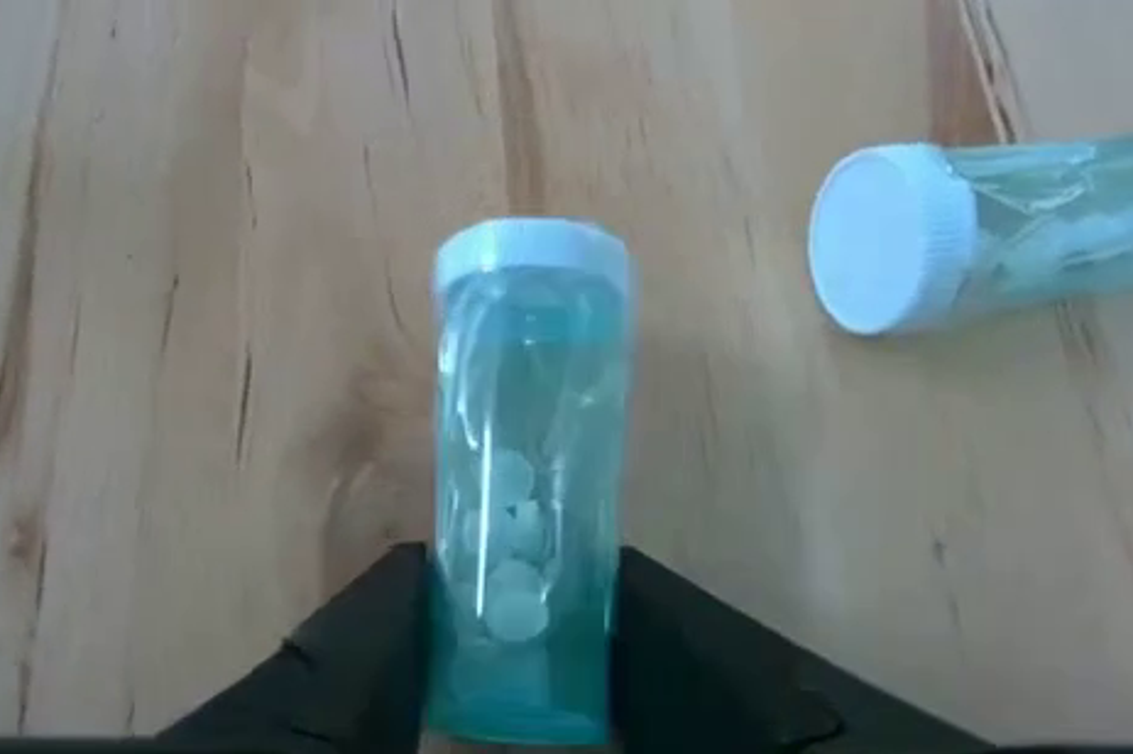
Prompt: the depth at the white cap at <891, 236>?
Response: 113 millimetres

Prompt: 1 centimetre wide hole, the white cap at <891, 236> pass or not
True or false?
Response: false

